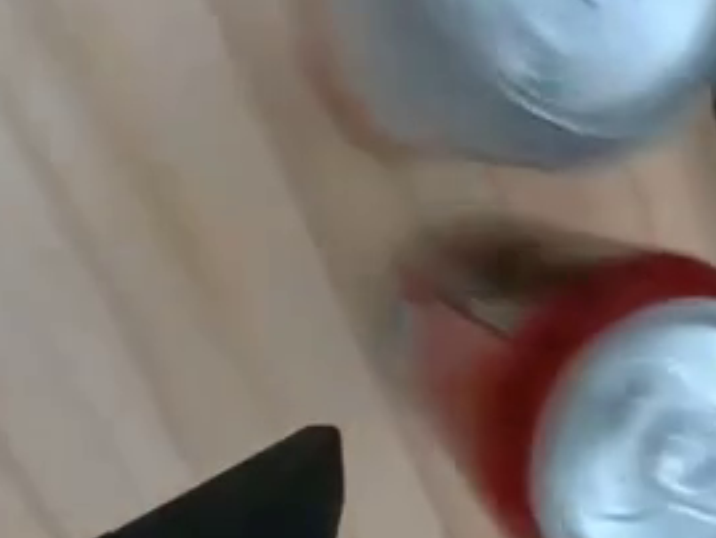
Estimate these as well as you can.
[request] Could you work out the distance between pixel x=326, y=398 and pixel x=437, y=35?
[A] 0.03 m
[B] 0.02 m
[C] 0.07 m
[D] 0.14 m
[reply] D
[request] Could you work out the distance between pixel x=525, y=416 and pixel x=41, y=43?
[A] 0.08 m
[B] 0.16 m
[reply] B
[request] Could you work out the distance between pixel x=451, y=408 and pixel x=389, y=526?
[A] 0.05 m
[B] 0.10 m
[reply] B
[request] What's the range from the camera to pixel x=451, y=408?
[A] 0.11 m
[B] 0.18 m
[reply] B
